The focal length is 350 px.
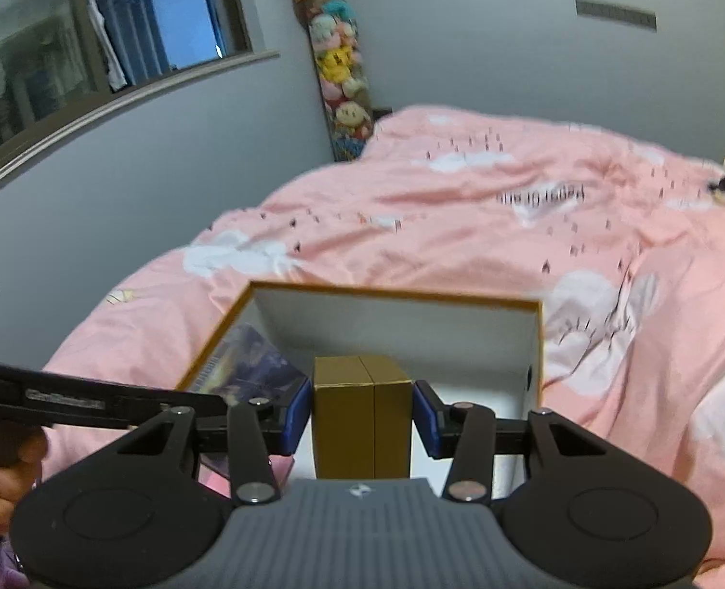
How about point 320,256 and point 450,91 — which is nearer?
point 320,256

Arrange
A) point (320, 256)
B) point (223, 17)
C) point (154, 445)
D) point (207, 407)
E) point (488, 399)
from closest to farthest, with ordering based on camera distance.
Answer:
1. point (154, 445)
2. point (207, 407)
3. point (488, 399)
4. point (320, 256)
5. point (223, 17)

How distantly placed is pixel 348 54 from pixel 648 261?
1.795m

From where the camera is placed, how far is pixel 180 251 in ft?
1.665

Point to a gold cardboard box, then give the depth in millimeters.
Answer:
(362,421), 124 millimeters

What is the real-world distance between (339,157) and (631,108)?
1659mm

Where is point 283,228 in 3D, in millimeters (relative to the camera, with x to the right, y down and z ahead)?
(-129, -109, 580)

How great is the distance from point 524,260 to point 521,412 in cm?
18.0

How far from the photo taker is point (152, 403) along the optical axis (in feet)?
0.468

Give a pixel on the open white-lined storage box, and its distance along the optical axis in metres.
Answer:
(398, 324), 0.349 metres

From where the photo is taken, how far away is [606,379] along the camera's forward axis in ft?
1.057

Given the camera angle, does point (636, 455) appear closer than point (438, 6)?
Yes

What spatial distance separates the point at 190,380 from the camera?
309 mm

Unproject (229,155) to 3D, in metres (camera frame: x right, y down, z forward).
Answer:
(-0.583, -0.611, 1.433)

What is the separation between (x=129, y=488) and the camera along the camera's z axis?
0.049 meters

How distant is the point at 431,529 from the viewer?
0.046m

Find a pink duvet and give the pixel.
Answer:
(489, 228)

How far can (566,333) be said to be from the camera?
1.179 ft

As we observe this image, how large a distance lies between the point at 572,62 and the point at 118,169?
1988 mm

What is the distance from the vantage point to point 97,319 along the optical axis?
359 millimetres
